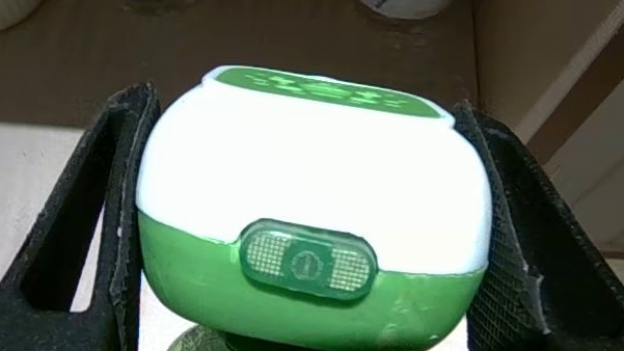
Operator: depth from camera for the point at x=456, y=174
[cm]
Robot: 9.0
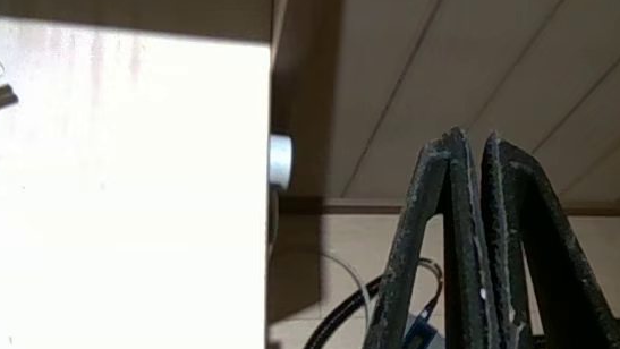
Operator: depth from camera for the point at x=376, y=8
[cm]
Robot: 75.5
